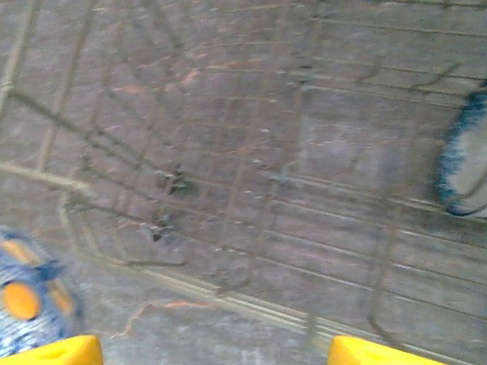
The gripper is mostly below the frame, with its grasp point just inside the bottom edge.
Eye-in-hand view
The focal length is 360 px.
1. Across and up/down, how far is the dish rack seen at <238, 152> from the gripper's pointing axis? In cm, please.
2.6 centimeters to the right and 3.4 centimeters down
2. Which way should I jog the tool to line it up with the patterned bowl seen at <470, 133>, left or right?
right
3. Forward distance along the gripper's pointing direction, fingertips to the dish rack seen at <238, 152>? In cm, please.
around 31.0 centimeters
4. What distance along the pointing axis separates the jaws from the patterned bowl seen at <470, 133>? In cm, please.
around 23.7 centimeters
